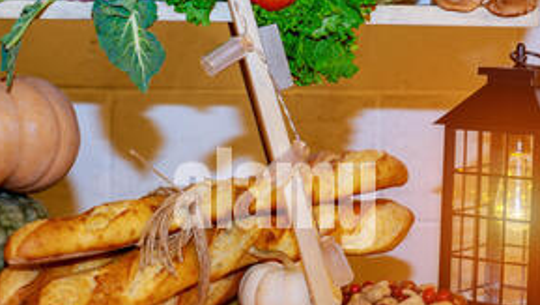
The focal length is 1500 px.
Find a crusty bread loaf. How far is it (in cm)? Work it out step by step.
Pixel: (221, 206)
Edge pixels: (4, 251), (404, 165)
Span in pixels = sqrt((404 - 4)^2 + (251 - 165)^2) = 409 px
Physical span: about 47.2 cm
Depth = focal length * physical span / span in pixels = 1500 * 47.2 / 409 = 173.1 cm
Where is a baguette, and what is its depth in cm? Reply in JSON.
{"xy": [157, 283], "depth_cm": 173.8}
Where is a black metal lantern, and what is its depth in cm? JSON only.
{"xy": [512, 191], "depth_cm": 181.3}
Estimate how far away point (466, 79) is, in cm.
216.1
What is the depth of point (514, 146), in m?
1.811
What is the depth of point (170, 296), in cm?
177.6
